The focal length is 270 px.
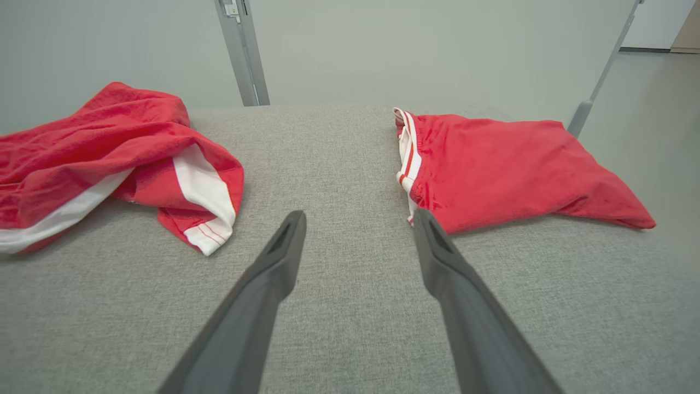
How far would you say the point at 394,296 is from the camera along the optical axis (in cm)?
17.8

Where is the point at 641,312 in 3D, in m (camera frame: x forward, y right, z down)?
(0.170, 0.199, 0.079)

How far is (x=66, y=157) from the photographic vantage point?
0.663 ft

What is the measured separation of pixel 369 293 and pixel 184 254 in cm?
13.9

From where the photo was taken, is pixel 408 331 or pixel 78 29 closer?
pixel 408 331

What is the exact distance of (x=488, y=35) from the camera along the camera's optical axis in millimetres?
608

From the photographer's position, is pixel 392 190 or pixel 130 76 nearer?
pixel 392 190

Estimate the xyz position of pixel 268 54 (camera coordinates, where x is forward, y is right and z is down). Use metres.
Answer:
(0.597, -0.179, -0.319)

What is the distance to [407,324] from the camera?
16.5 centimetres

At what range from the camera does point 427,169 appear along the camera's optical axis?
24.3cm

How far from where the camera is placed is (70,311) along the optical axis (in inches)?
6.55

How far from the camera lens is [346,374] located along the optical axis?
14.7 centimetres

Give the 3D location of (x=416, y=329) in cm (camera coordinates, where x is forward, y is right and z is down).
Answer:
(16.3, 4.2, 8.1)

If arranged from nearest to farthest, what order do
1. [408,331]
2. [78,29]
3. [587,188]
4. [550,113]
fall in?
[408,331] < [587,188] < [78,29] < [550,113]

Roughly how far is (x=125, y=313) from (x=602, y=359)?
11.64 inches

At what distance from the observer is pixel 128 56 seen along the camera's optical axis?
557 mm

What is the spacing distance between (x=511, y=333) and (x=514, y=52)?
0.782 m

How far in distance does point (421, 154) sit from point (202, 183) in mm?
200

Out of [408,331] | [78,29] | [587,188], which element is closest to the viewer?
[408,331]

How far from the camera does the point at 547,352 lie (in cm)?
15.4

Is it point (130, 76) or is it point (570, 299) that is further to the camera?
point (130, 76)

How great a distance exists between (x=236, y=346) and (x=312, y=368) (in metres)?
0.108

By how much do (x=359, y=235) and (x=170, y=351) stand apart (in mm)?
140
